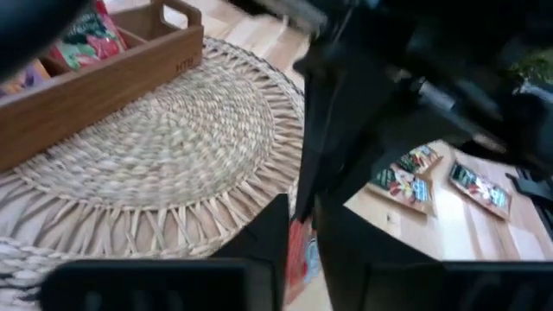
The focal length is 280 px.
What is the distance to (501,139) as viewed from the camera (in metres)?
0.133

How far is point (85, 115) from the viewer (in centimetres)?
23.7

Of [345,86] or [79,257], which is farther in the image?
[79,257]

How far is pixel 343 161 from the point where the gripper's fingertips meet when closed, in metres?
0.031

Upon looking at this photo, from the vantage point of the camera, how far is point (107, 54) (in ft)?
0.835

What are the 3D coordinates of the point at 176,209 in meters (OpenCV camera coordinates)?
(-0.079, 0.040, 0.218)

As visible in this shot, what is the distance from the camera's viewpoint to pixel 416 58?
0.109m

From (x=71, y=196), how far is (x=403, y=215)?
0.947 ft

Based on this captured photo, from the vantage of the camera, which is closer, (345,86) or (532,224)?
(345,86)

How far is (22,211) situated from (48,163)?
0.042 metres

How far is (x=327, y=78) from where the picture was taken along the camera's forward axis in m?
0.117

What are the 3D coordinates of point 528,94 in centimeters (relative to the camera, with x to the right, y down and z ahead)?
(11.0, -2.8, 12.2)

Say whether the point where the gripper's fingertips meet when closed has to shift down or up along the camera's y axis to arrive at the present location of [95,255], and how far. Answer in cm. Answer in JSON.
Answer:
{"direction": "down", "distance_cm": 4.4}

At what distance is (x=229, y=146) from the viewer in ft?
0.909

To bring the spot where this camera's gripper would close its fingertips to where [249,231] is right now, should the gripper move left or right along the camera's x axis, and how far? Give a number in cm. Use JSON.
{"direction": "left", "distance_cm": 1.8}

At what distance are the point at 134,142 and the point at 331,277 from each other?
0.738ft

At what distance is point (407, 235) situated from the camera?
0.263 m

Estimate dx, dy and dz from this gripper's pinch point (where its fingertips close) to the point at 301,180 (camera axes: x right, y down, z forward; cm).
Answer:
(0.1, -0.8, 2.2)

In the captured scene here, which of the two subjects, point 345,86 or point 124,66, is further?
point 124,66

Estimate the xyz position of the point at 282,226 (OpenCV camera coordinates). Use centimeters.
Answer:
(0.1, 1.9, 7.6)

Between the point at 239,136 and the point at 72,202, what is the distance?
0.497ft

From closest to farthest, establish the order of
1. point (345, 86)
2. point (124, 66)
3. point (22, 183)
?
point (345, 86) → point (22, 183) → point (124, 66)

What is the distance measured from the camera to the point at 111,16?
28.4 centimetres

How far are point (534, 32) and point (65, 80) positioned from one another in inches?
10.77

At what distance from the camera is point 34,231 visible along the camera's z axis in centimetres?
17.9

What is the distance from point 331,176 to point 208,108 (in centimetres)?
21.5

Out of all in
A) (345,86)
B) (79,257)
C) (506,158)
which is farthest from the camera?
(79,257)
